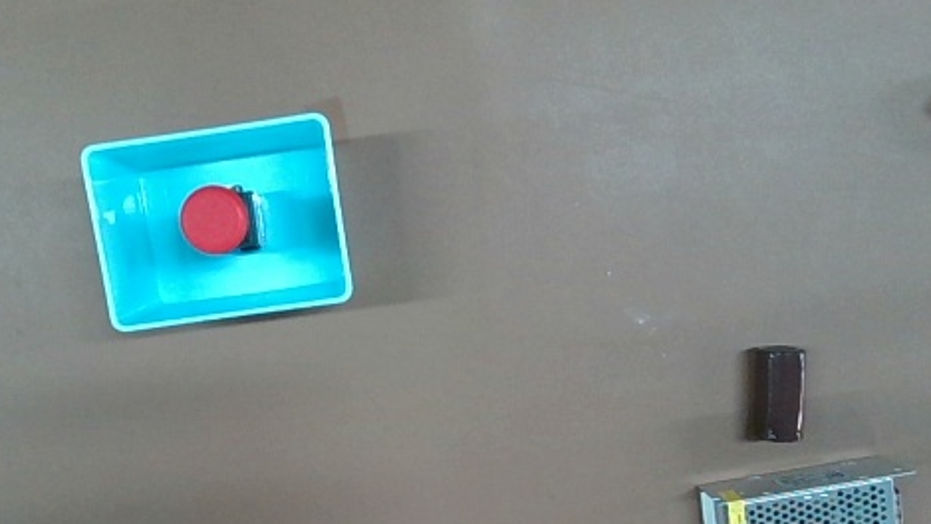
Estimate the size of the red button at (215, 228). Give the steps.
Physical size ≈ 3.8 cm
Edge pixels: (215, 185), (215, 253)
Apparent size = 253 - 185 = 68 px
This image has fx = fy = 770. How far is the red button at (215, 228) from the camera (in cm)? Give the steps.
Distance from the camera = focal length * physical size / apparent size = 770 * 3.8 / 68 = 43.0 cm
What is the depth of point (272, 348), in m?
0.525
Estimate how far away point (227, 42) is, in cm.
49.5
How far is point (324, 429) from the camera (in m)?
0.533
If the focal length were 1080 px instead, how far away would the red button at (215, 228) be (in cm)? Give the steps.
Distance from the camera = focal length * physical size / apparent size = 1080 * 3.8 / 68 = 60.4 cm
